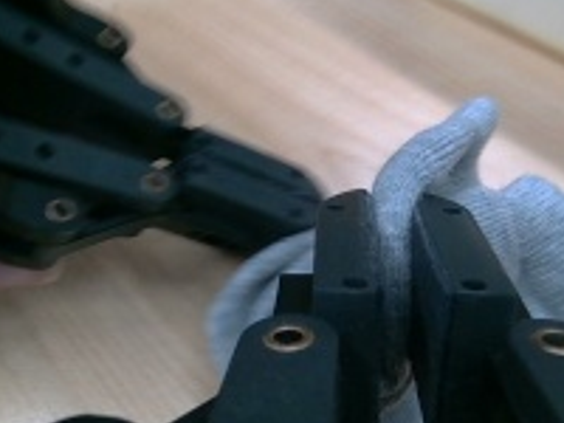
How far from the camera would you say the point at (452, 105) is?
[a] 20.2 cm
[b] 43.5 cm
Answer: a
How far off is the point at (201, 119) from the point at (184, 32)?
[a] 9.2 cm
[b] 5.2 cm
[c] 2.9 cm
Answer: b
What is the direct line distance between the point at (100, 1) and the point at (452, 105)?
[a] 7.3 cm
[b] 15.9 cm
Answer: b
